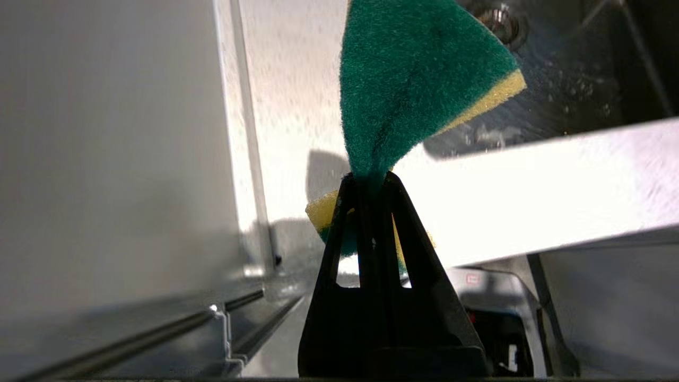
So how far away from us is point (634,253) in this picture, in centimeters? 72.9 cm
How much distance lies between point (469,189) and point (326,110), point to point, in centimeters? 16.1 cm
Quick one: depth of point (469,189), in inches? 13.1 in
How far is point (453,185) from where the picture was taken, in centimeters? 33.4 cm
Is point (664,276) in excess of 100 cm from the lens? no
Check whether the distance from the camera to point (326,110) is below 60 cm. yes
